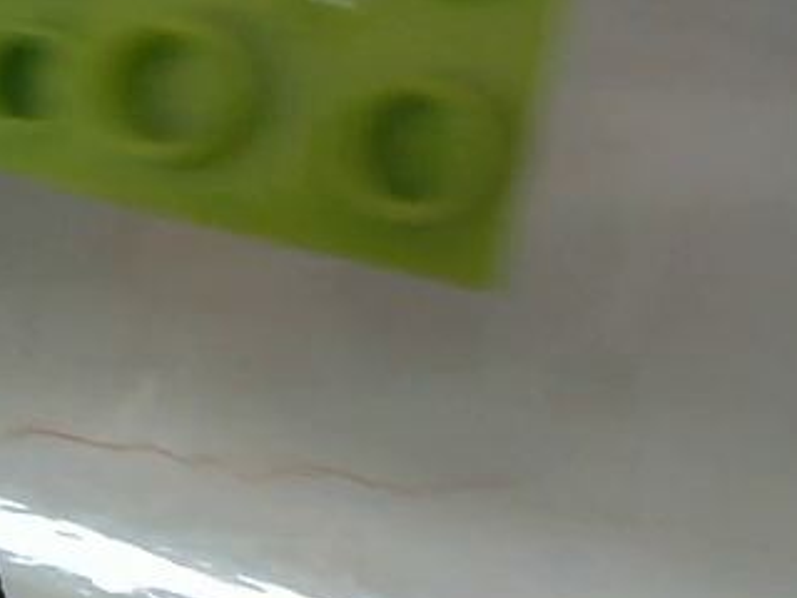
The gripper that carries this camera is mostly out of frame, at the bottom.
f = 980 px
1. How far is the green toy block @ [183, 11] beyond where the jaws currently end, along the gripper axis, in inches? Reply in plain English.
Still 0.5 inches.
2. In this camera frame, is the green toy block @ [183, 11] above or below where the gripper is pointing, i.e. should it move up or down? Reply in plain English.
The gripper should go up.
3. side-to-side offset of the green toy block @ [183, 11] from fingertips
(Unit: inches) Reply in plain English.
Maybe 0.9 inches to the left.
